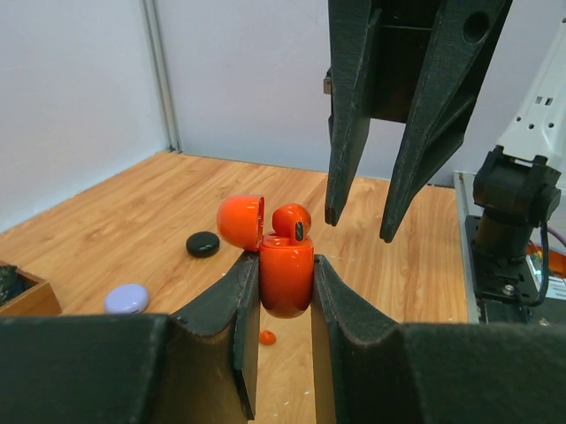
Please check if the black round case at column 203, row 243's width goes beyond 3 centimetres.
Yes.

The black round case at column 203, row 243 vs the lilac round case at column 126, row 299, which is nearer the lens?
The lilac round case.

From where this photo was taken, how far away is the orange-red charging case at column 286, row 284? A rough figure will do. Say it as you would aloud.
Twelve centimetres.

